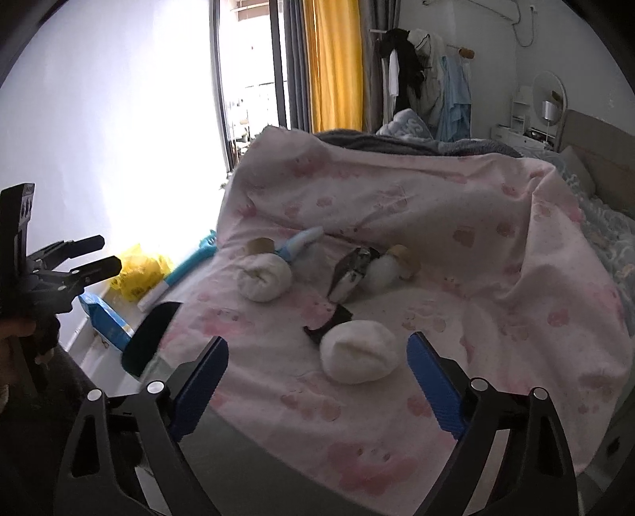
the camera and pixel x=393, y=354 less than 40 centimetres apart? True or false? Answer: true
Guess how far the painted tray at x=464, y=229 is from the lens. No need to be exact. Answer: no painted tray visible
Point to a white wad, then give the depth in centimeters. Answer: x=359, y=351, 18 centimetres
